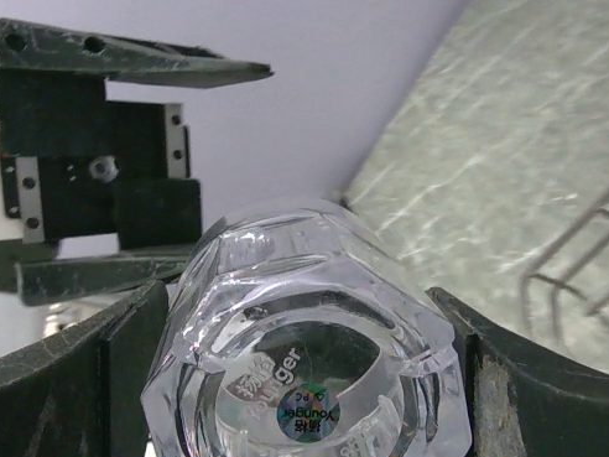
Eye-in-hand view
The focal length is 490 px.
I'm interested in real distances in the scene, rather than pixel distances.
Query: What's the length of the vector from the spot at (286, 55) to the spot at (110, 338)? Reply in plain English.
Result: Straight-line distance, the spot at (286, 55) to the spot at (110, 338): 59.7 cm.
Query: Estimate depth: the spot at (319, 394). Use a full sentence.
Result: The camera is separated from the spot at (319, 394) by 9.9 cm.
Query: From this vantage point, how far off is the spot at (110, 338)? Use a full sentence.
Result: Relative to the camera, the spot at (110, 338) sits at a depth of 9.6 cm.
